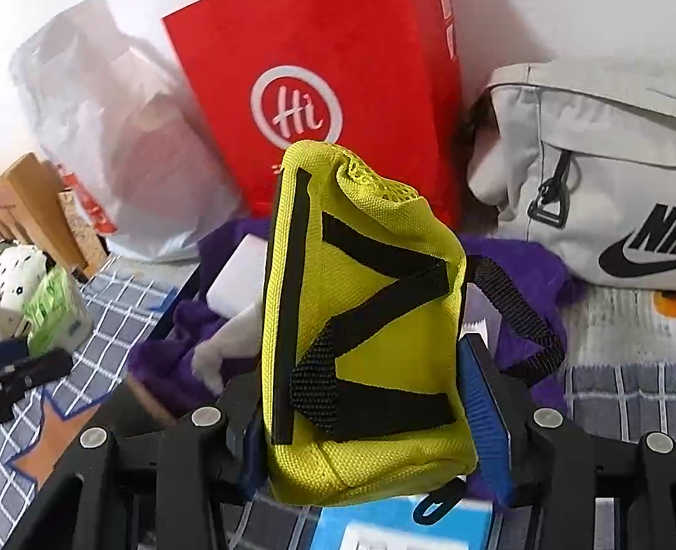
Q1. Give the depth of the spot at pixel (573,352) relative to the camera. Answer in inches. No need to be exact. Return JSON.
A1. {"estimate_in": 10}

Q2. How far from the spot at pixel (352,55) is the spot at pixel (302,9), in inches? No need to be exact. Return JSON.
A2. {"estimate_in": 2}

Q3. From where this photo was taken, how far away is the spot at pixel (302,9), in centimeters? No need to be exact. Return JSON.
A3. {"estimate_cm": 23}

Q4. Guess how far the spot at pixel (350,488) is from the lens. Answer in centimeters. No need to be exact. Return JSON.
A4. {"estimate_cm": 8}

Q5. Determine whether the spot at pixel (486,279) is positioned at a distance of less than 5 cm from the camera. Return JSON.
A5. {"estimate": false}

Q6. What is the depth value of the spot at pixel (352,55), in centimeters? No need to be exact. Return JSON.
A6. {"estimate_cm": 25}

